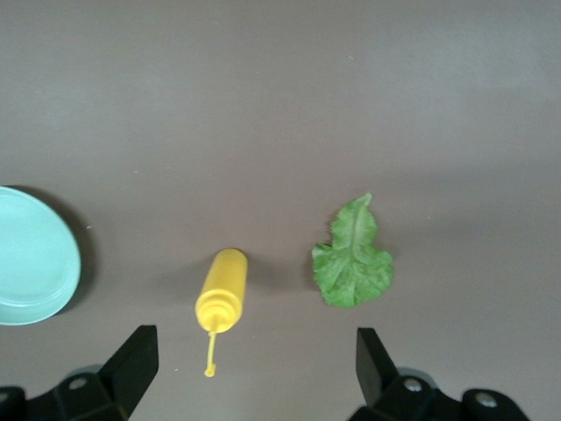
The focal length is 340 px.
the point at (x=507, y=345) z distance from camera (inches): 21.6
depth at the point at (x=210, y=163) (inches): 17.9
the point at (x=148, y=202) depth (inches): 18.2
